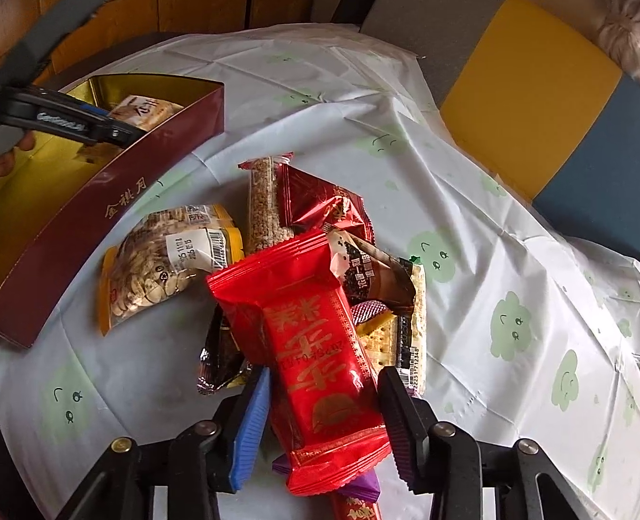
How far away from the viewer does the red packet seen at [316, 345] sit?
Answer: About 0.112 m
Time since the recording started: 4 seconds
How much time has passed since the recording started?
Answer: 4 seconds have passed since the recording started.
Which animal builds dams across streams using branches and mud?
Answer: The beaver
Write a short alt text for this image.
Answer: Black gripper jaws reach for a red snack packet in a pile of packaged treats.
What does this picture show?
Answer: A robotic gripper is poised over a pile of wrapped snacks on a white patterned tablecloth, with another gripper above an open maroon box with a gold interior.
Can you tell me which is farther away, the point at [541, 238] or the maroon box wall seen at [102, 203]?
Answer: The point at [541, 238]
